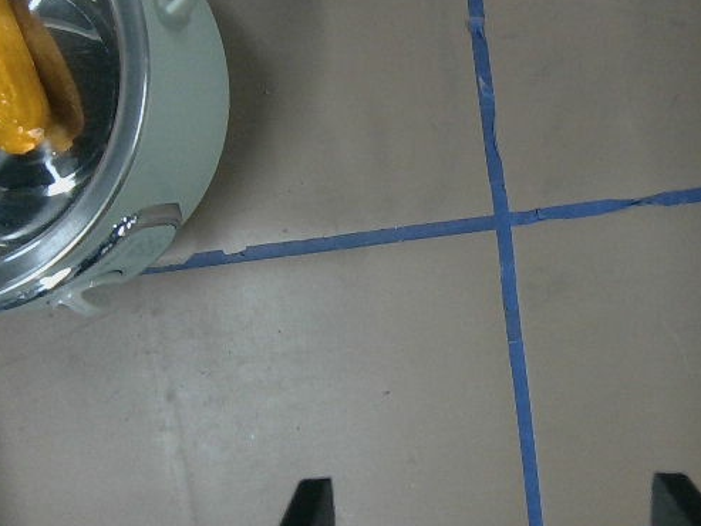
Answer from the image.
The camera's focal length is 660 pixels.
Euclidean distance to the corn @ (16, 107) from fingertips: 34.0 centimeters
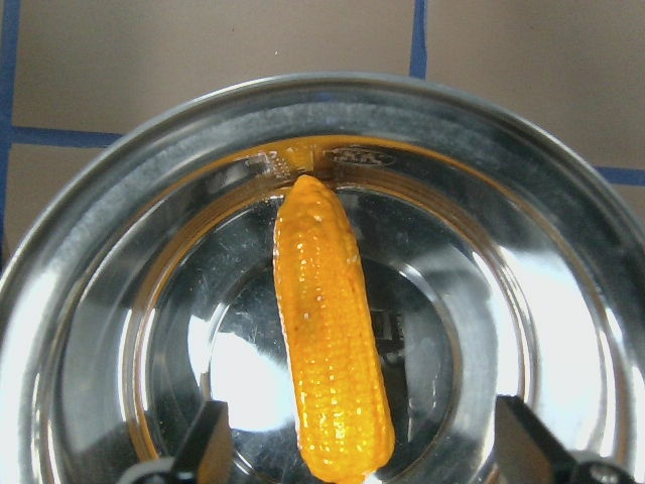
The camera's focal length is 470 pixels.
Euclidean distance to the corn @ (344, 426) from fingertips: 4.8 centimeters
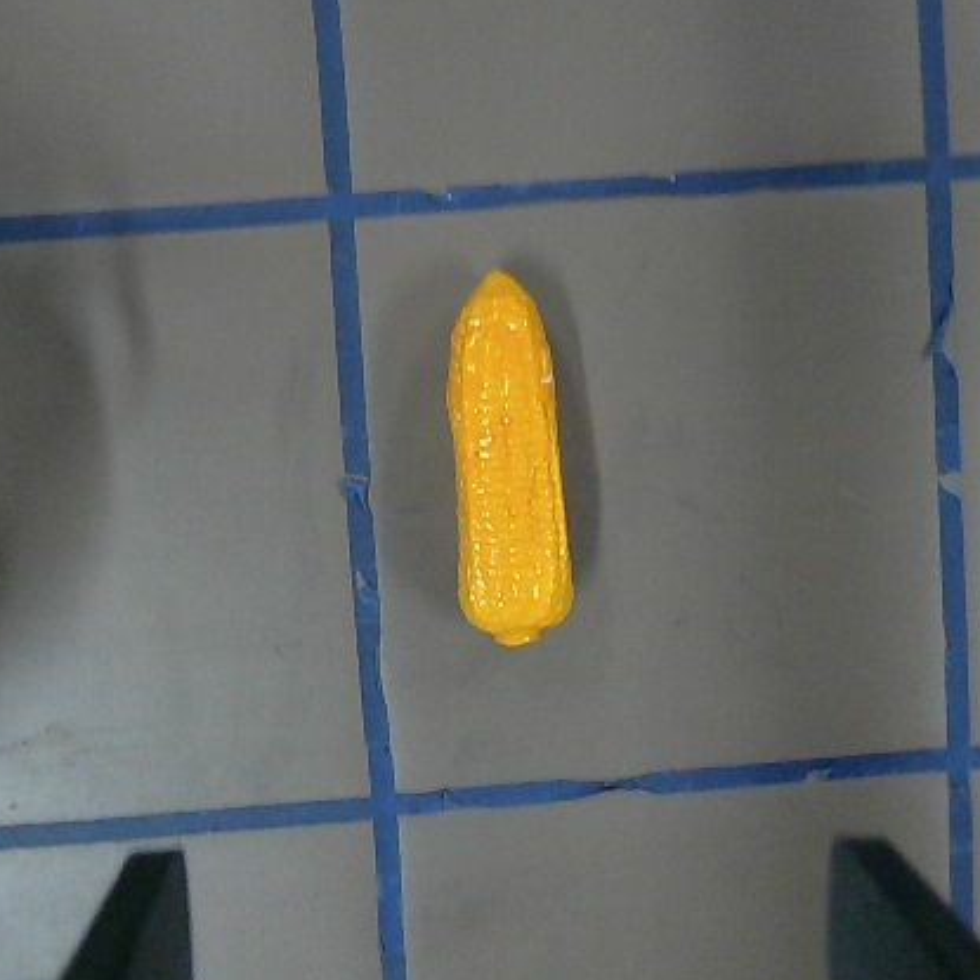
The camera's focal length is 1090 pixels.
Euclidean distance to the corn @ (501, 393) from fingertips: 25.2 centimeters
